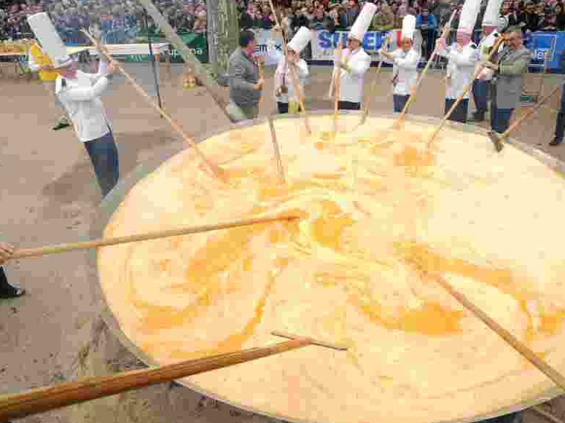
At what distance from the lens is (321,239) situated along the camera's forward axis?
8.85ft

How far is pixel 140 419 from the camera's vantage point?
108 inches

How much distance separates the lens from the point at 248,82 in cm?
547

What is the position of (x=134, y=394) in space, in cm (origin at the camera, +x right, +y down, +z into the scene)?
(-98, 122, 293)

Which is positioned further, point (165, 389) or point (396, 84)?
point (396, 84)

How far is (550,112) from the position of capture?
7413mm

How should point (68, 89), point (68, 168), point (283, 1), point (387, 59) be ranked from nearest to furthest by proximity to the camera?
point (68, 89) < point (387, 59) < point (68, 168) < point (283, 1)

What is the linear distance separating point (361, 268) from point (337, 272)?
14 cm

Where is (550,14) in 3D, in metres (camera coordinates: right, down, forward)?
(5.83, -4.29, 9.31)

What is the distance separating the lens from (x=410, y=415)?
70.6 inches

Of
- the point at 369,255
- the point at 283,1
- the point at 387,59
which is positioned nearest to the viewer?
the point at 369,255

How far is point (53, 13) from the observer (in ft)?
48.5

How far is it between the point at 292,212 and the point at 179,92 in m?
7.60

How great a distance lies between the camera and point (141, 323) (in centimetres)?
225

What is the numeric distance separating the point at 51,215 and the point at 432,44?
9249mm

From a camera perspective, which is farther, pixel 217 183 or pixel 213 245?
pixel 217 183

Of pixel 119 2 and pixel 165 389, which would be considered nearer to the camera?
pixel 165 389

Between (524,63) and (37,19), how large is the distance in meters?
5.50

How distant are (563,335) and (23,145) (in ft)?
26.2

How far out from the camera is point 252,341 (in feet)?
7.02

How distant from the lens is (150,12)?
5.08 metres

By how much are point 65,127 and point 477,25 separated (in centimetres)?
914

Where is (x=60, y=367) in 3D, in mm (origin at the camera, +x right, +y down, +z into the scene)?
(-1653, 1164, 3298)
